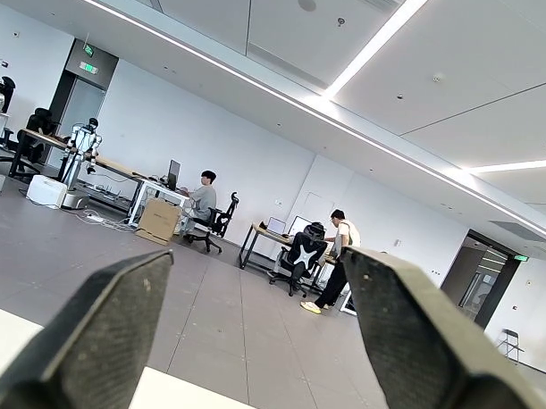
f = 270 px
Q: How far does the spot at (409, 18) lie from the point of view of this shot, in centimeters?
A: Maybe 185.3 centimeters.
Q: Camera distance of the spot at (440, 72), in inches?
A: Somewhere near 83.6 inches.
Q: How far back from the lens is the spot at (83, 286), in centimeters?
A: The spot at (83, 286) sits about 6.2 centimeters away.
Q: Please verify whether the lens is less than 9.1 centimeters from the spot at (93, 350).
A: yes
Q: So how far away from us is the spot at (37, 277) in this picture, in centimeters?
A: Approximately 148.8 centimeters.
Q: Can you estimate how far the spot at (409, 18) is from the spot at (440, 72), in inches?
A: About 19.6 inches, straight-line.
